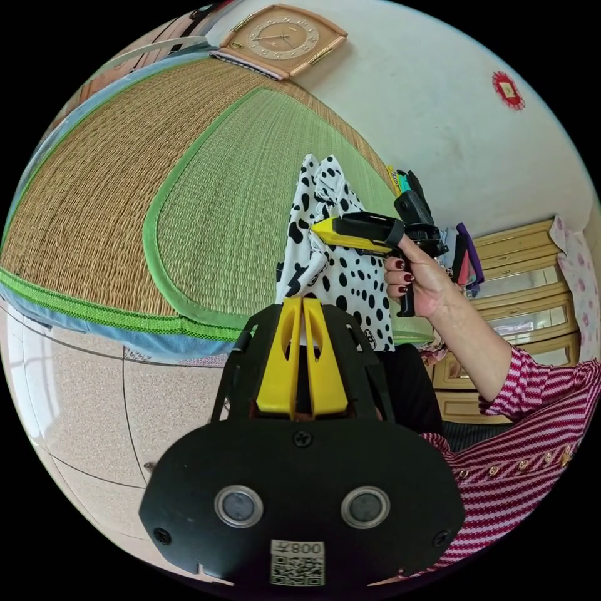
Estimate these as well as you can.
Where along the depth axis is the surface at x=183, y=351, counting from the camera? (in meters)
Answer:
0.200
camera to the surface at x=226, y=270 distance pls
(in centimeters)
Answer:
20.8
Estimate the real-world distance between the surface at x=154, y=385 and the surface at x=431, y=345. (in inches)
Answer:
62.7
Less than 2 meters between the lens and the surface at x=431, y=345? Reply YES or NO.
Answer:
YES
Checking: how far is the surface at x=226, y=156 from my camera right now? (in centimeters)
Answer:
22.5
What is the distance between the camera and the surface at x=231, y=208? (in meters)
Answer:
0.226
